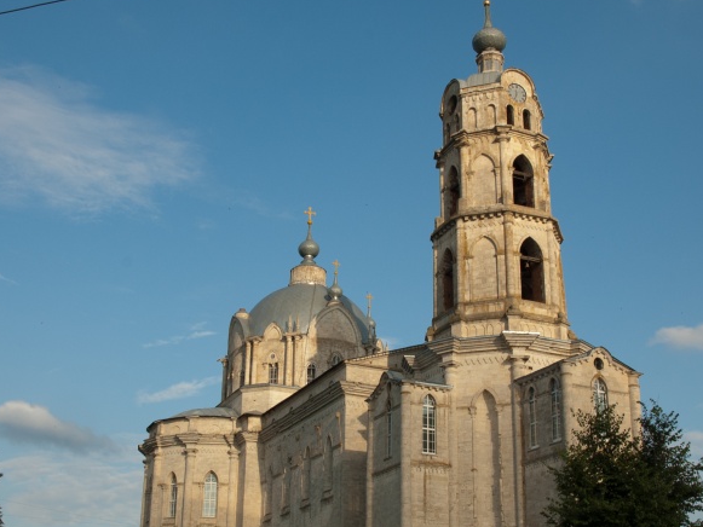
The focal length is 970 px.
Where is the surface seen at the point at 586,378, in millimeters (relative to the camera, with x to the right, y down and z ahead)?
(9371, 4623, 38707)

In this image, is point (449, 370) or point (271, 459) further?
point (271, 459)

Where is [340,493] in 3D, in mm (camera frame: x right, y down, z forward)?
(-518, 11033, 45996)

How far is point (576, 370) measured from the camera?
38597mm

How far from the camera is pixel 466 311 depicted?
4378cm

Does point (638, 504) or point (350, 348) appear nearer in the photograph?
point (638, 504)

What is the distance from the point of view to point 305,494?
5116cm

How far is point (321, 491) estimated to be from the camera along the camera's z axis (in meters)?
49.0

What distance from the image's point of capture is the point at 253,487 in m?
58.9

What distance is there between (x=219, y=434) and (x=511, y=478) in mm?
25997

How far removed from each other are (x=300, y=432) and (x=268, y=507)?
22.8ft

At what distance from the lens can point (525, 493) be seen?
39.7 metres

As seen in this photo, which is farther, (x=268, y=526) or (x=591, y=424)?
(x=268, y=526)

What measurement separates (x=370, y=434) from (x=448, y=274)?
8.65 m

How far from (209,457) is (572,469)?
138ft

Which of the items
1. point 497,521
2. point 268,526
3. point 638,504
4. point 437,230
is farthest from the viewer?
point 268,526

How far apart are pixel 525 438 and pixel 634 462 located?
61.7ft

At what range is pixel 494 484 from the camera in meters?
40.6

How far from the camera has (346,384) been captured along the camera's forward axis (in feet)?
155

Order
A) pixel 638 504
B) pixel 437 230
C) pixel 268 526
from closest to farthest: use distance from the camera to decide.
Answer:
pixel 638 504
pixel 437 230
pixel 268 526

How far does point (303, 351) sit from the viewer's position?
64.9 m

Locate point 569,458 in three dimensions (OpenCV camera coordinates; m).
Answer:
(5.04, 4.53, 22.33)

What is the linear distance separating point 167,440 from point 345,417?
1954cm
